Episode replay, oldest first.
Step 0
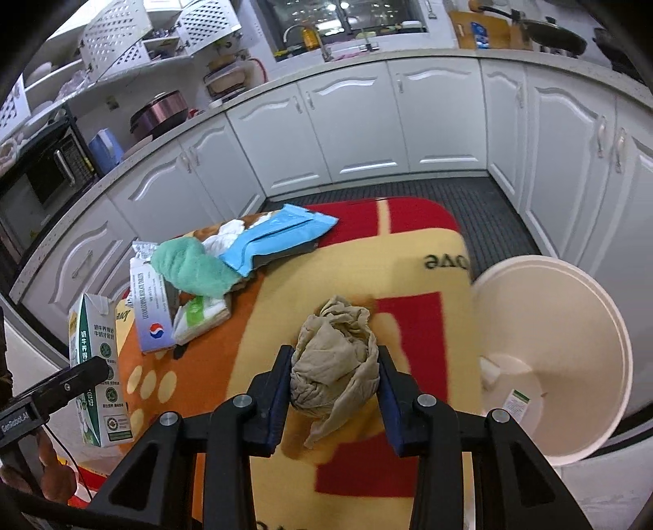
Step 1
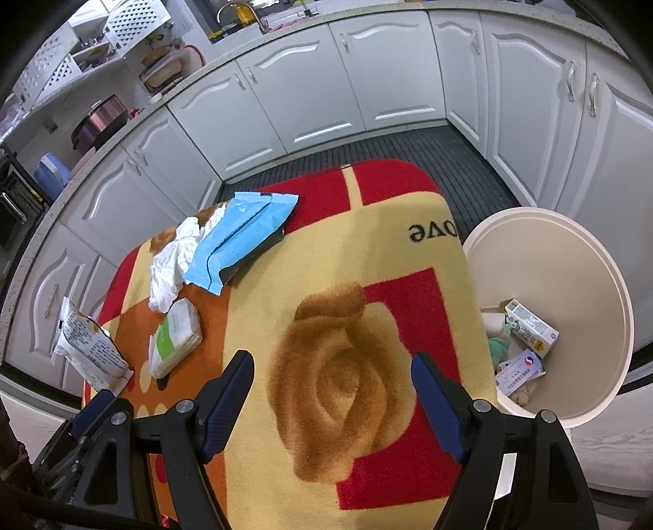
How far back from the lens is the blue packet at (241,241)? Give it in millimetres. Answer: 215
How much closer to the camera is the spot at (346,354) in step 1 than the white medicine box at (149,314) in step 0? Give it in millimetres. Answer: 70
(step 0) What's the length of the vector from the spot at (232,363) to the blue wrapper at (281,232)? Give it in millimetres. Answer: 147
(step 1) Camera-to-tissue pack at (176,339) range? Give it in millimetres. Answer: 203
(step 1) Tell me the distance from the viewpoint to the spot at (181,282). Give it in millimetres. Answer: 246
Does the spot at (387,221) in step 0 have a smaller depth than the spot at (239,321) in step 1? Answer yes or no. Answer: No.
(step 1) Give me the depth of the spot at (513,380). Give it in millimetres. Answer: 316
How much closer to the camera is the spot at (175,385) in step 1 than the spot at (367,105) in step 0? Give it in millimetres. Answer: 804
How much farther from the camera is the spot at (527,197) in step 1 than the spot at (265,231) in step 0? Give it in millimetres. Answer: 333
